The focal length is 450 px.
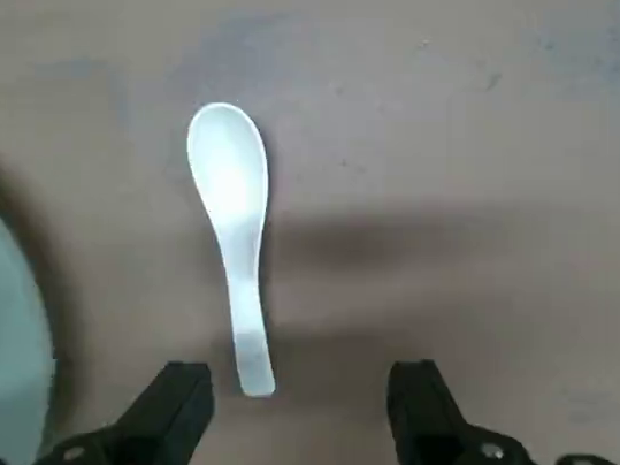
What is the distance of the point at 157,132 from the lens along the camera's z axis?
22.1 cm

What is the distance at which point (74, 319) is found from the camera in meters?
0.23

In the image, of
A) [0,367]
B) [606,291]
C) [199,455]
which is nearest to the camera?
[0,367]

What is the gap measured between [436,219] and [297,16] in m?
0.12

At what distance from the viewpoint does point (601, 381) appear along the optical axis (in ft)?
0.74

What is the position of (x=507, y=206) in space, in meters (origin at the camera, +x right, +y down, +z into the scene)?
(0.098, -0.013, 0.216)

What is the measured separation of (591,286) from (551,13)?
13.6cm

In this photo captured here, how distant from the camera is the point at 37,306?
0.705 feet

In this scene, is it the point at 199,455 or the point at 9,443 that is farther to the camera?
the point at 199,455

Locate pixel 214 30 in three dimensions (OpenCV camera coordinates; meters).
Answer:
(-0.045, -0.096, 0.214)

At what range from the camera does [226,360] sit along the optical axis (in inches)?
9.17

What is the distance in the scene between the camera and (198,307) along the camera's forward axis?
23.0cm

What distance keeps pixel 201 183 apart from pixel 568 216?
0.18m

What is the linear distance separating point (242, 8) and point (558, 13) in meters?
0.15

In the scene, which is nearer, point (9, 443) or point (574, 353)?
point (9, 443)

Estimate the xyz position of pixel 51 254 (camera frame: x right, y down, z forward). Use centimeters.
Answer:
(-13.1, 1.1, 23.1)

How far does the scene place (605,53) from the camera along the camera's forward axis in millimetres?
205

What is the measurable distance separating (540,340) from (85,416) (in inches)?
9.55

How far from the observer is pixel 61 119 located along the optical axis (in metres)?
0.22

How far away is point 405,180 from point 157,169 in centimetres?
12.2

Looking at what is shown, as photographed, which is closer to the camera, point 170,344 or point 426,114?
point 426,114

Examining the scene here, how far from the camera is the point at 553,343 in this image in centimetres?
22.3

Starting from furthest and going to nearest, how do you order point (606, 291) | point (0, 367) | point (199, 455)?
1. point (199, 455)
2. point (606, 291)
3. point (0, 367)
